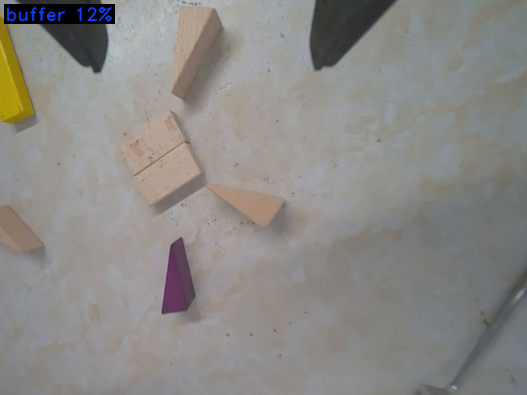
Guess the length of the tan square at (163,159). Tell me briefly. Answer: About 2.3 inches.
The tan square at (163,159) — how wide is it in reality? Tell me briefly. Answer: 1.1 inches, roughly.
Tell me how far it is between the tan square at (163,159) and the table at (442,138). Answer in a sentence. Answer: It comes to 8.6 inches.
